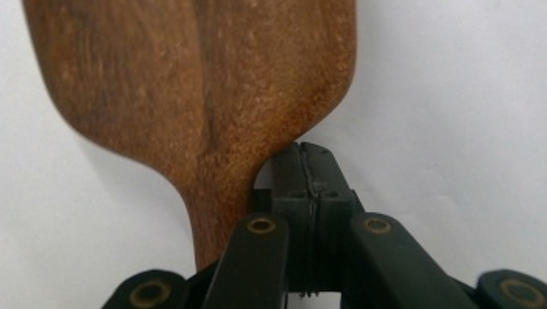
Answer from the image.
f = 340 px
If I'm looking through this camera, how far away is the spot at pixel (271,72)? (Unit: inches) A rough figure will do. 3
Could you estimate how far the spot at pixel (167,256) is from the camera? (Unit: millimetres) 121
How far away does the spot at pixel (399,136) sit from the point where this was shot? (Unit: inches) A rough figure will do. 5
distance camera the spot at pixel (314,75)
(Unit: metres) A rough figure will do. 0.09
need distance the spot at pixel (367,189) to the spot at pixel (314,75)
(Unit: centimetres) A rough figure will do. 5
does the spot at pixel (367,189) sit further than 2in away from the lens yes
